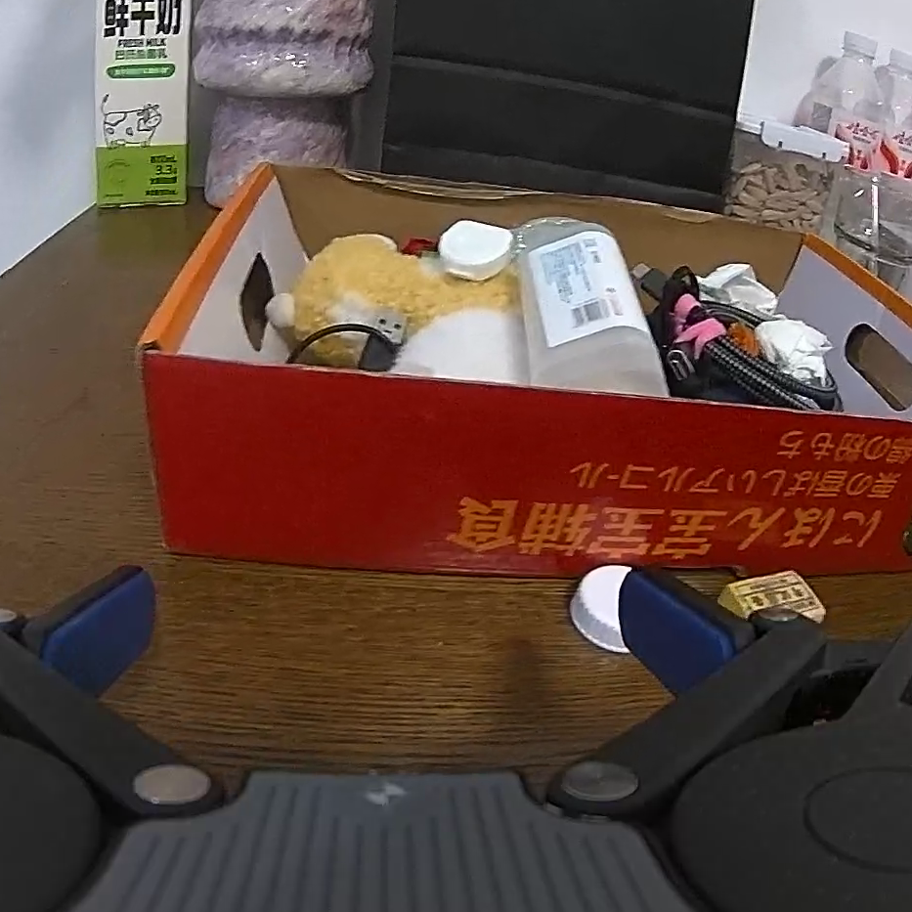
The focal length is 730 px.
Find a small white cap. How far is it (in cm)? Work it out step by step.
Location: (472, 250)
Edge pixels: (438, 243), (510, 258)
Span in the image = sqrt((510 - 438)^2 + (258 - 243)^2) = 74 px
Physical span: about 3.0 cm
Depth = focal length * physical span / span in the image = 730 * 3.0 / 74 = 29.6 cm
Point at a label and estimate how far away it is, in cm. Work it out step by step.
Location: (581, 277)
Edge pixels: (535, 300), (629, 276)
Span in the image = sqrt((629 - 535)^2 + (300 - 276)^2) = 97 px
Physical span: about 3.5 cm
Depth = focal length * physical span / span in the image = 730 * 3.5 / 97 = 26.3 cm
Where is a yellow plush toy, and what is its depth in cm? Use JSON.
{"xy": [358, 277], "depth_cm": 29.7}
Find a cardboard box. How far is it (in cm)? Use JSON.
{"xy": [315, 467], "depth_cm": 19.7}
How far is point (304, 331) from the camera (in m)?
0.302
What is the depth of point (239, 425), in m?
0.191
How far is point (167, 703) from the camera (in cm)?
17.2
